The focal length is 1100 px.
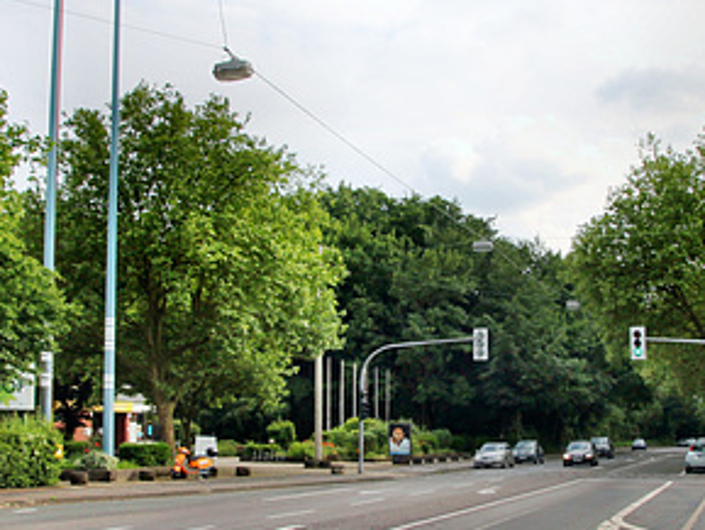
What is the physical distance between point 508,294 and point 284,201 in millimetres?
35792

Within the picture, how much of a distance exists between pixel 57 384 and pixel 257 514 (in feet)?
125

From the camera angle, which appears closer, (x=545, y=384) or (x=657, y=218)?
(x=657, y=218)

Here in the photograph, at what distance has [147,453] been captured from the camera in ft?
135

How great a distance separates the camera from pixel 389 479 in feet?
139

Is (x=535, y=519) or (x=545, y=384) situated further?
(x=545, y=384)

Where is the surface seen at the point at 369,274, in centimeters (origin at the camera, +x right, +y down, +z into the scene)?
(119, 69, 7477)

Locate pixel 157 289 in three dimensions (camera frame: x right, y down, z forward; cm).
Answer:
(-737, 95, 4214)

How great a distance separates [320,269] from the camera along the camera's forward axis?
145 ft

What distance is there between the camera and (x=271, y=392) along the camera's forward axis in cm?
4490

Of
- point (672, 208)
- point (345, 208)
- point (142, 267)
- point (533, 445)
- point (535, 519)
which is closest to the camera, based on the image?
point (535, 519)

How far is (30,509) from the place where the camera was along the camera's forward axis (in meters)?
23.9

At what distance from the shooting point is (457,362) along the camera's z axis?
78105 millimetres

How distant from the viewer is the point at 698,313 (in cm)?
5710

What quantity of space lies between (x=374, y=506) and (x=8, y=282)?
11.1 m

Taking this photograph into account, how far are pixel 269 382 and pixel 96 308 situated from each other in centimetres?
730

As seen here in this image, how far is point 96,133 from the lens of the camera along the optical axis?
138 feet

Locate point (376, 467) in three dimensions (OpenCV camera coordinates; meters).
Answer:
(1.19, 9.82, 52.95)

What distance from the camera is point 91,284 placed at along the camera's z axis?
141 feet

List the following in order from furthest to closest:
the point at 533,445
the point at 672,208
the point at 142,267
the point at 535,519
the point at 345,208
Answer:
1. the point at 345,208
2. the point at 533,445
3. the point at 672,208
4. the point at 142,267
5. the point at 535,519

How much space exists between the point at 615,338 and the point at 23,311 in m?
37.8

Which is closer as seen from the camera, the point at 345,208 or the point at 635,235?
the point at 635,235

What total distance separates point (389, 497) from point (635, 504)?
6518 mm
